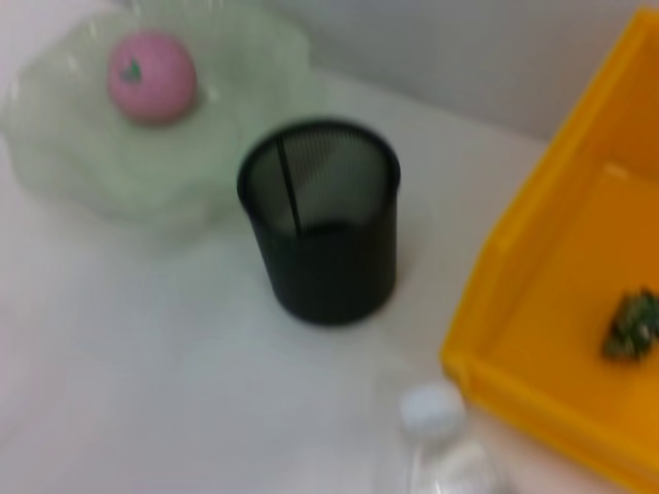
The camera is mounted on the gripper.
Query: In the real world, how long is the holder at (x=324, y=237)?
Result: 11.9 centimetres
Query: Quick check: width of the holder at (x=324, y=237)?
Result: 7.7 centimetres
Query: Teleop here, how wide is the bottle cap at (x=432, y=407) so I can set the jaws?
Result: 3.6 centimetres
Query: hey which is further back, the holder at (x=324, y=237) or the plate at (x=62, y=135)
Result: The plate
